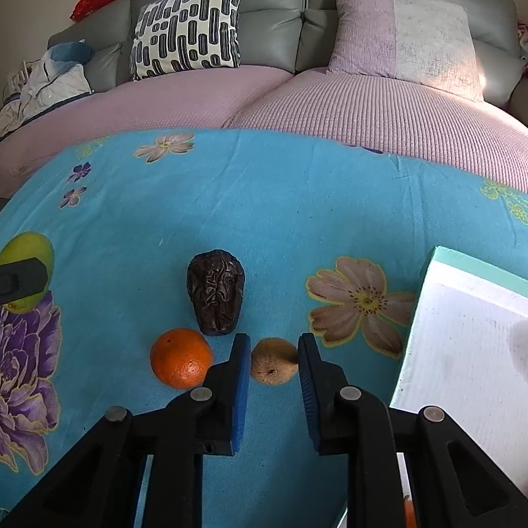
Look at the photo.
(1) Suppose a tracker confused the two and placed the brown fruit at 273,356 at the orange at 180,358's location. In the image, is its error toward the right or left?
Solution: left
(2) To move the orange at 180,358 farther from the frame's centre, would a right or left pan of the camera help?
Solution: right
(3) If the image is covered over from the bottom upward, is the dark wrinkled fruit at 215,275 hidden before the brown fruit at 273,356?
Solution: no
